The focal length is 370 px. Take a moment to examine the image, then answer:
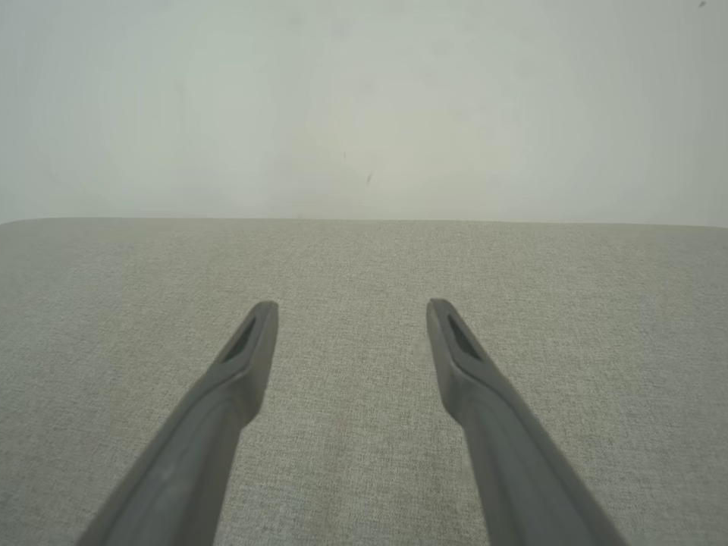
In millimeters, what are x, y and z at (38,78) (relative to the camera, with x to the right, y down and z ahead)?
(-521, -312, 592)

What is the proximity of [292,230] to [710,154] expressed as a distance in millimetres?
548

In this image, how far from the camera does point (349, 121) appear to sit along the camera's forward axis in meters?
0.546

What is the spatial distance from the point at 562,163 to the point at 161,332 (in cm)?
52.9

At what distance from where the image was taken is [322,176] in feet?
1.946

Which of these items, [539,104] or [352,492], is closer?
[352,492]

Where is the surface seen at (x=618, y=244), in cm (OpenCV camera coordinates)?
(24.5, -2.8, 35.3)

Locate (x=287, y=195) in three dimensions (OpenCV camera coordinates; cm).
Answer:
(-12.6, -12.7, 62.0)

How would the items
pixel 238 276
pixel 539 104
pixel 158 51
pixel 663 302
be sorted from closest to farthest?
pixel 663 302
pixel 238 276
pixel 539 104
pixel 158 51

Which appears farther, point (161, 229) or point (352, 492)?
point (161, 229)

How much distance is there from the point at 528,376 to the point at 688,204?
486 mm

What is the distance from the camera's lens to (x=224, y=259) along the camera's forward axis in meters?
0.365

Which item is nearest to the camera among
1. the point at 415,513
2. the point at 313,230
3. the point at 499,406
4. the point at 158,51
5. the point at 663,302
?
the point at 499,406

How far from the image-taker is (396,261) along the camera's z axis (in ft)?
1.123

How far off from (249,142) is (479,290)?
453mm

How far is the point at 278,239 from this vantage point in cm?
40.7

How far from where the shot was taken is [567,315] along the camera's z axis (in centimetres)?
25.9

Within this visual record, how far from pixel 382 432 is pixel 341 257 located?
19.2 cm

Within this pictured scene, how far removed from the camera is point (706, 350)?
224 mm

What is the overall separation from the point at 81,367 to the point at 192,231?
0.227m

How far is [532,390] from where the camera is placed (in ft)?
0.679

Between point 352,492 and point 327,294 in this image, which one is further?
point 327,294

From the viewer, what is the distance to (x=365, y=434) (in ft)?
0.636
